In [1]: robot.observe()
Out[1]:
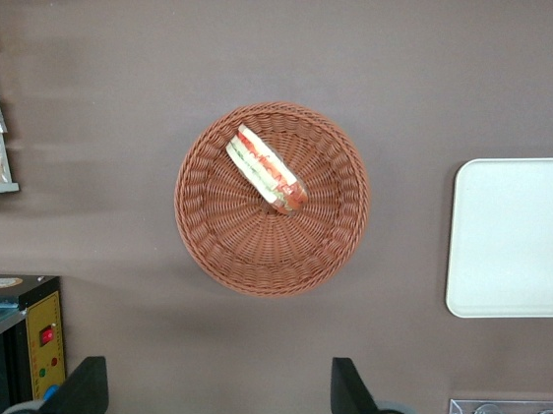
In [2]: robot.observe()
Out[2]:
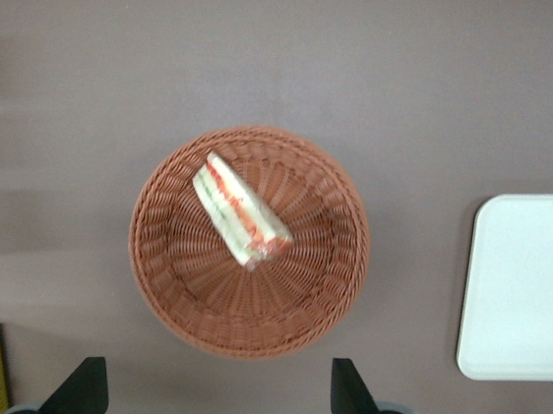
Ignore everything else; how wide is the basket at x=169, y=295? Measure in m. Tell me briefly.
Around 0.288 m, I'd say.
